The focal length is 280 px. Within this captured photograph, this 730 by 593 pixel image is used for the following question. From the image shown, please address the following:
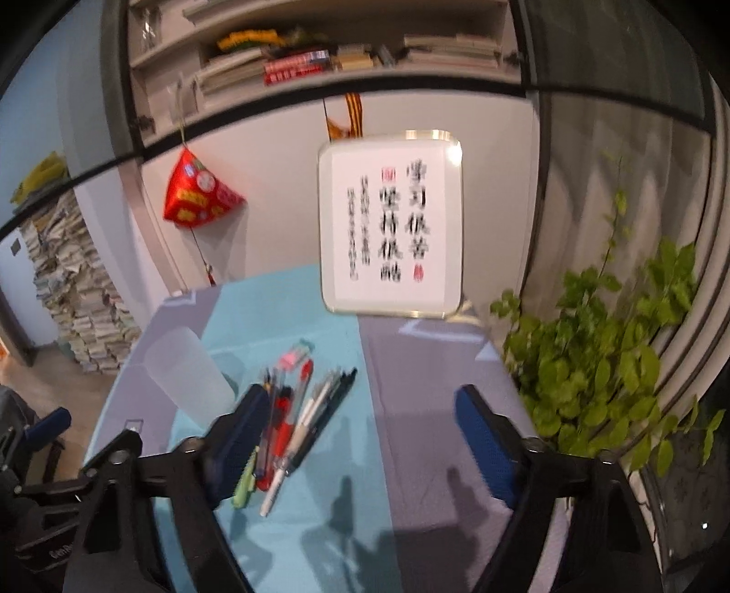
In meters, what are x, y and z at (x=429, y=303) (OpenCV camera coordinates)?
(0.086, -0.011, 0.359)

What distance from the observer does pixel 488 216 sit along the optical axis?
2.216ft

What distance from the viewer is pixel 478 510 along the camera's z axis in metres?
0.174

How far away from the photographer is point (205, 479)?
0.060 meters

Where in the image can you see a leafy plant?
[607, 365]

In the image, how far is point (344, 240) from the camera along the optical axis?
36.6cm

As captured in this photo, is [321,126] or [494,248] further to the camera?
[494,248]

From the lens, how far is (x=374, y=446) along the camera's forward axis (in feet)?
0.788

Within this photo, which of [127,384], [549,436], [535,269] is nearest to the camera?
[127,384]

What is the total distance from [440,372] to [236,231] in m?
0.611

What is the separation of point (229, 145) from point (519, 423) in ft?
2.404

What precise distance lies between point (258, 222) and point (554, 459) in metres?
0.718

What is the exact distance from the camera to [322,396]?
0.284 meters

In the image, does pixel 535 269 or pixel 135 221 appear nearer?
pixel 135 221

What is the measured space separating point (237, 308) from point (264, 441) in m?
0.266

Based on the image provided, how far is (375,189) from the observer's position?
338mm

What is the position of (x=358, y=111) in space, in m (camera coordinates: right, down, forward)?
(-0.010, -0.432, 0.496)

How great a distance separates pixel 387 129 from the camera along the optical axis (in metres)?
0.529
